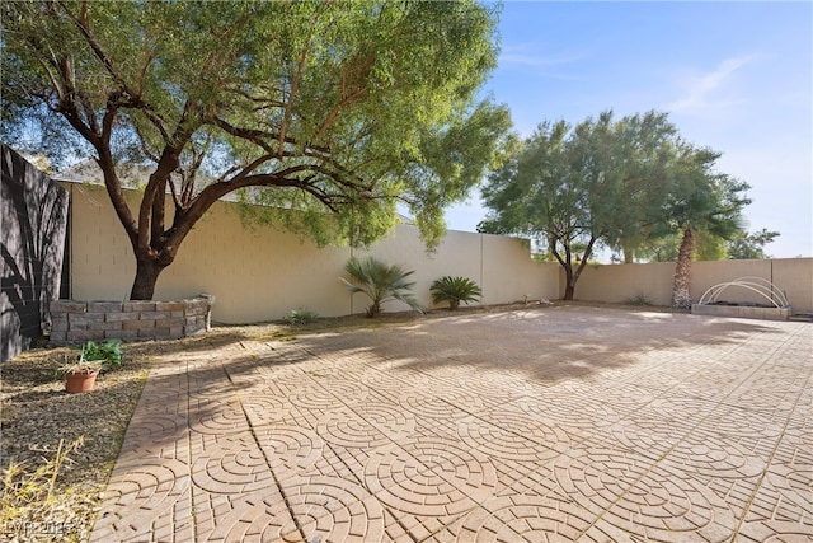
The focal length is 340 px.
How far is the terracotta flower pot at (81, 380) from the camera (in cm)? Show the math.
Opposite edges: (64, 382), (95, 382)
True size ≈ 26.5 cm
Size in pixels = 95 - 64 = 31 px
Distance = focal length × true size / size in pixels = 340 × 26.5 / 31 = 290.6 cm
